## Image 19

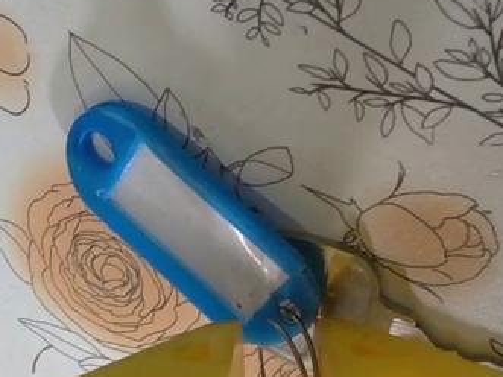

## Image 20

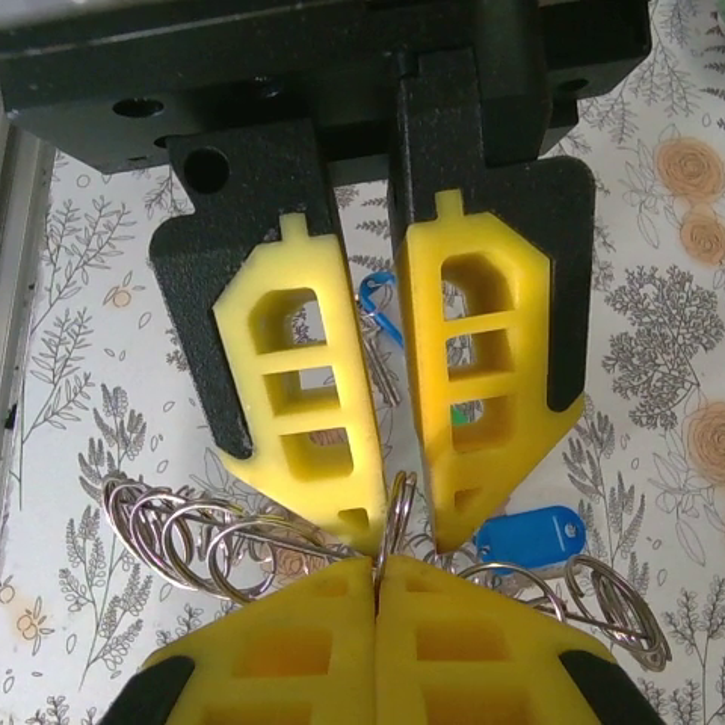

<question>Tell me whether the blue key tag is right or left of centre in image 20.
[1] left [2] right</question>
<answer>[2] right</answer>
